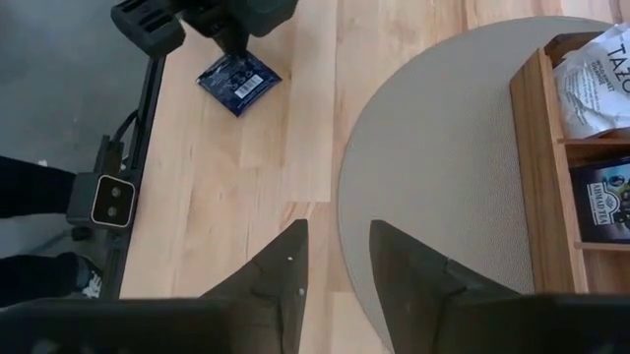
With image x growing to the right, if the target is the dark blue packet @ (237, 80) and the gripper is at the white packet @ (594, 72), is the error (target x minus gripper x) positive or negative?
negative
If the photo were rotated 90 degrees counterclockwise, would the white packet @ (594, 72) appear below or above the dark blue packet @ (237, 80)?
above
